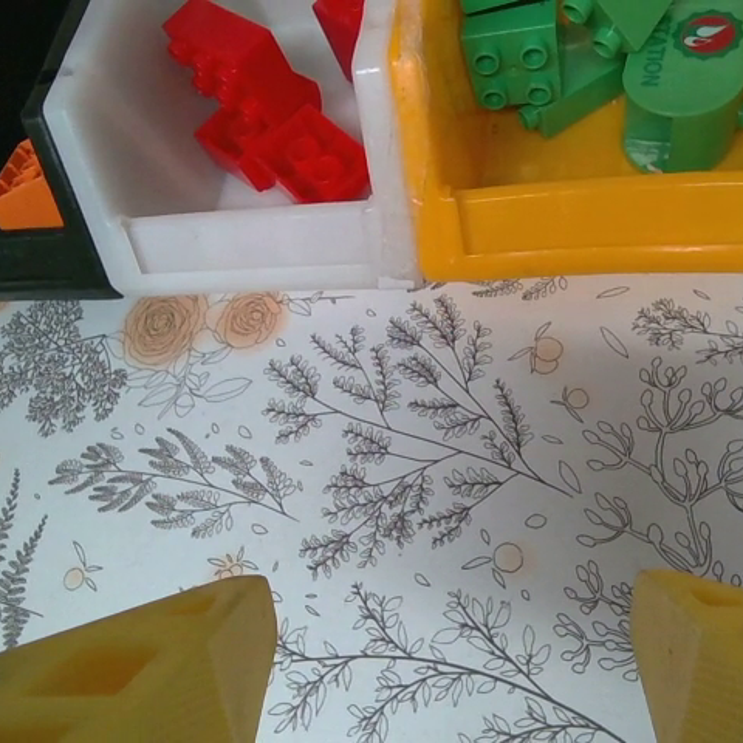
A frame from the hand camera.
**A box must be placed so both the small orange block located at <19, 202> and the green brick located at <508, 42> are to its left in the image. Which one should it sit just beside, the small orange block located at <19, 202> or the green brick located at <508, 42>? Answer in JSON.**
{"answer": "the green brick"}

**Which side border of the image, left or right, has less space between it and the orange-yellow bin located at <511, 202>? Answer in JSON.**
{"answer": "right"}

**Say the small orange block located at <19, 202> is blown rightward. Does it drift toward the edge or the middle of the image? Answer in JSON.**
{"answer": "the middle"}

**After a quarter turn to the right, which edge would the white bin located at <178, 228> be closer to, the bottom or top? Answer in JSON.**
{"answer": "top"}

